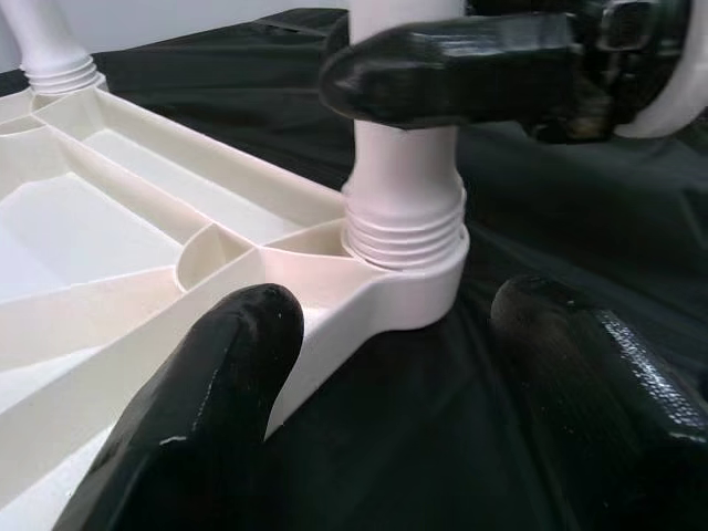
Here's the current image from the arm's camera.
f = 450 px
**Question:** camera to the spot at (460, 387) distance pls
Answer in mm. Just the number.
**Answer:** 177

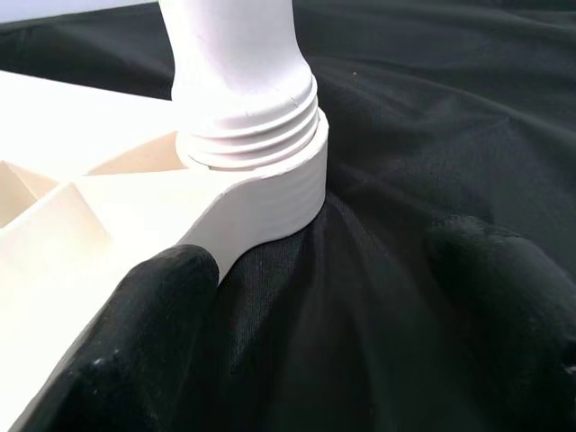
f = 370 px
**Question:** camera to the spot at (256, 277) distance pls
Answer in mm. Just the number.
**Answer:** 136

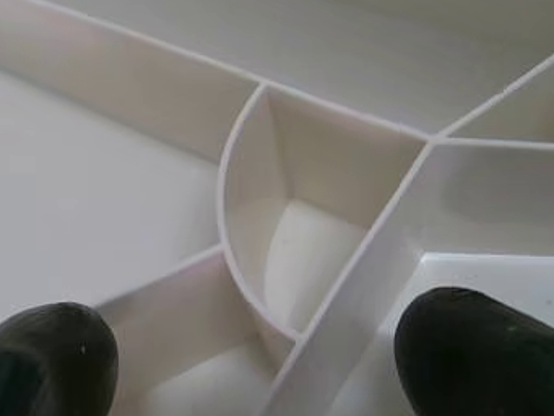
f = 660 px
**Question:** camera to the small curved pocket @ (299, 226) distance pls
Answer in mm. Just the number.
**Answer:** 135

